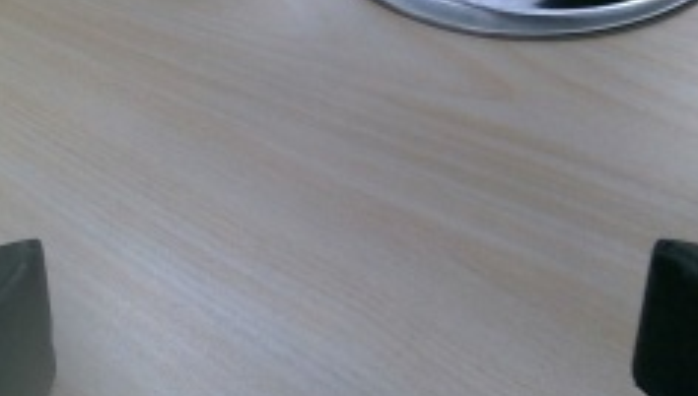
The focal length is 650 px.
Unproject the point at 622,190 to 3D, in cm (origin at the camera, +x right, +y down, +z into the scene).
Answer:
(6.8, -0.2, 16.9)

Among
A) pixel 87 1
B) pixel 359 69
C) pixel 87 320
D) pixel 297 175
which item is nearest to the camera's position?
pixel 87 320

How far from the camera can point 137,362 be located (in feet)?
0.463

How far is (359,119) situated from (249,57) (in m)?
0.043

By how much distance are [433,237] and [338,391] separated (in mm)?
46

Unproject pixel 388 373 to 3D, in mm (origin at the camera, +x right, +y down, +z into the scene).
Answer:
(8, 38, 140)

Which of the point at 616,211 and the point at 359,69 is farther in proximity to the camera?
the point at 359,69

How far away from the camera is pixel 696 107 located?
7.30 inches

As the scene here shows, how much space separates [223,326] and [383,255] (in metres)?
0.042

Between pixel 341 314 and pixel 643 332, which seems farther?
pixel 341 314

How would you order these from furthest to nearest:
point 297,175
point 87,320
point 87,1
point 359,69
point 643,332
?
point 87,1
point 359,69
point 297,175
point 87,320
point 643,332

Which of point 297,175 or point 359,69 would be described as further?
point 359,69

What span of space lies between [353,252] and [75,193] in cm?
7.8

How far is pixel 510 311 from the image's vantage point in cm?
14.9

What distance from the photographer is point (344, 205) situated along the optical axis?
0.167 m

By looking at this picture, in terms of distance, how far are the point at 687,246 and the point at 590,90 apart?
0.351 ft

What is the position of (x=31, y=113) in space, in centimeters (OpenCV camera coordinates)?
(-9.7, -2.6, 18.9)

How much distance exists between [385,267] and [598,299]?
0.048m

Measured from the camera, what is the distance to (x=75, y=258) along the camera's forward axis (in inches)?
6.20

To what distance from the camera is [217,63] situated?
200 millimetres

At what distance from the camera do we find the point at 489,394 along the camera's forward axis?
13.7 centimetres

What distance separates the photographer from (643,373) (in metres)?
0.098

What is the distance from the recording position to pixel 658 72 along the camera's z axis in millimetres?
194
